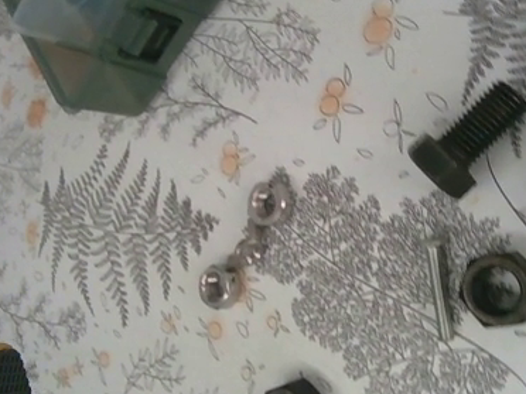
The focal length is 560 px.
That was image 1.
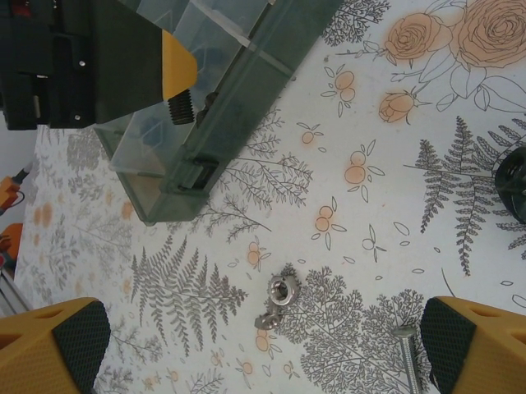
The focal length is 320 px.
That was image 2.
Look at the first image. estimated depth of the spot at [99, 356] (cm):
33
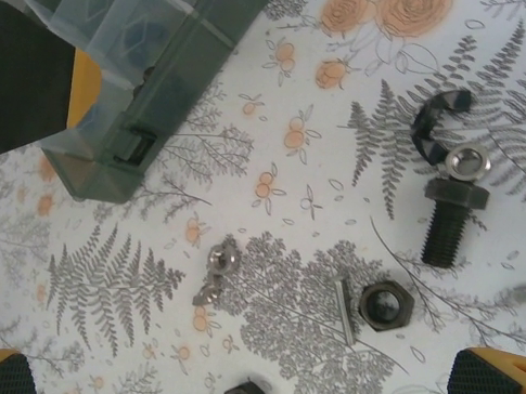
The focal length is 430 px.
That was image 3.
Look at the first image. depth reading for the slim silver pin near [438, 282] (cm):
20
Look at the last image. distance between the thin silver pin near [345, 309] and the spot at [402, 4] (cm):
17
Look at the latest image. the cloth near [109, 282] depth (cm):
33
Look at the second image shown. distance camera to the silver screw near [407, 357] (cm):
16
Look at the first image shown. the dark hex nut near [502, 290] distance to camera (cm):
19
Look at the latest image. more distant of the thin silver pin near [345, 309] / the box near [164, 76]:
box
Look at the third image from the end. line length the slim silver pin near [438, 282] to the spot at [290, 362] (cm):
8
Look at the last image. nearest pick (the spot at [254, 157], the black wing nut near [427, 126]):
black wing nut near [427, 126]
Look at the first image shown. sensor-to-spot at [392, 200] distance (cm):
22
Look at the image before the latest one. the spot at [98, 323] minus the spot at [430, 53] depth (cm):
-8
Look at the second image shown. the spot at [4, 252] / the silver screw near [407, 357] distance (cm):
73
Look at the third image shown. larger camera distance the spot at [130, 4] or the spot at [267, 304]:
spot at [130, 4]
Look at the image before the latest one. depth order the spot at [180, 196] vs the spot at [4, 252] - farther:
spot at [4, 252]
